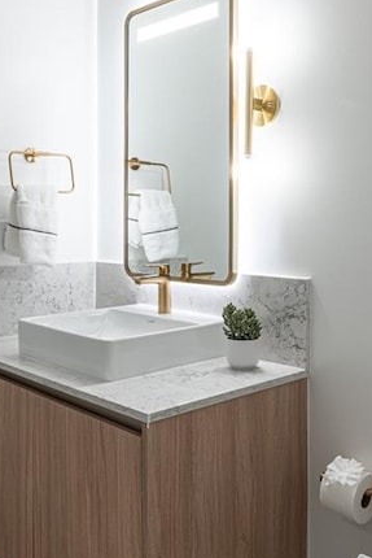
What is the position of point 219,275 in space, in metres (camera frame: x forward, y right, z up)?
(2.26, 0.11, 0.01)

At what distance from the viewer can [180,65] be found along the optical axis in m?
2.36

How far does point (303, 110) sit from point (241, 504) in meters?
1.10

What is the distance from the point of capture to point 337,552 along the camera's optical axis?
201 cm

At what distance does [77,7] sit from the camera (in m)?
2.72

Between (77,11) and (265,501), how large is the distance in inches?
76.7

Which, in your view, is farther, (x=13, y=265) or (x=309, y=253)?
(x=13, y=265)

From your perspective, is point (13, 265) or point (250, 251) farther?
point (13, 265)

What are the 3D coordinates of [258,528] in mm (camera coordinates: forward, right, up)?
(1928, 198, -665)

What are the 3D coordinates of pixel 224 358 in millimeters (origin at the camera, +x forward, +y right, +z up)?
(2202, 124, -245)

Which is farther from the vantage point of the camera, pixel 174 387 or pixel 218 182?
pixel 218 182

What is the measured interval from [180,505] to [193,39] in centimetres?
146

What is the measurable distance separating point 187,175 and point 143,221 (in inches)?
11.1

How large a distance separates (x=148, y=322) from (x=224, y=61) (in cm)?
91

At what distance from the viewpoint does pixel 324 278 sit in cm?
197

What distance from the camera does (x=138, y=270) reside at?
8.54 ft

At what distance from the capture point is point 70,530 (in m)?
1.94

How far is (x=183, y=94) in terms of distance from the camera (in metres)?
2.35

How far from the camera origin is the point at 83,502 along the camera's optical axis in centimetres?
188

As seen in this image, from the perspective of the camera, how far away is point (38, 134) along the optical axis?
2.65m

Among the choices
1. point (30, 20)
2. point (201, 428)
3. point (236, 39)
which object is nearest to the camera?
point (201, 428)

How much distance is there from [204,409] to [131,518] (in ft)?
0.98

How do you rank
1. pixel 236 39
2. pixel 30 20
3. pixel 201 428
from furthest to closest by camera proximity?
1. pixel 30 20
2. pixel 236 39
3. pixel 201 428
